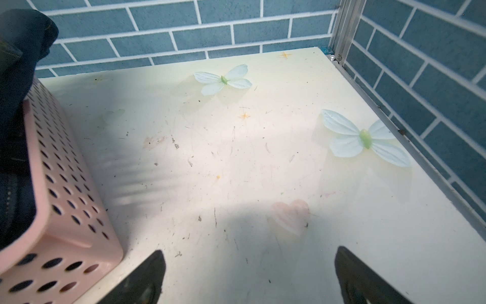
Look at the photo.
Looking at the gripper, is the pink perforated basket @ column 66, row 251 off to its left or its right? Left.
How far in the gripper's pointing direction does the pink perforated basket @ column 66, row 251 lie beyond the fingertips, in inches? 0.3 in.
